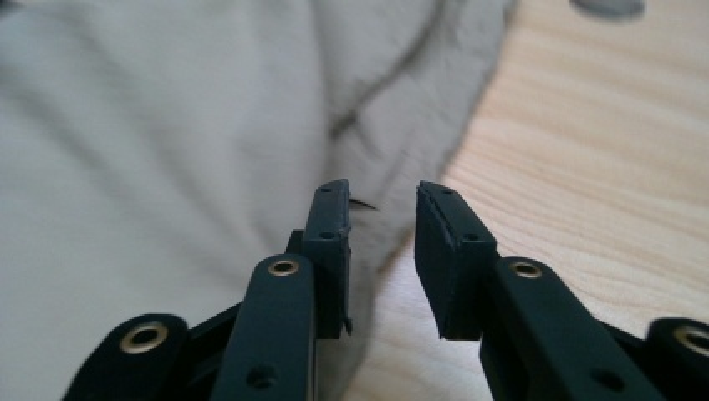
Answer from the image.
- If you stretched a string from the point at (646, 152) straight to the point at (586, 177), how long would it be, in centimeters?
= 3.7
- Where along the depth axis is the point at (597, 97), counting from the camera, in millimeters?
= 199
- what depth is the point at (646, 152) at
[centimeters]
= 17.5
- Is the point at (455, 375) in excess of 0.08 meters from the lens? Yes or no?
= Yes
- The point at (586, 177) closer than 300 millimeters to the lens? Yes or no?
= Yes
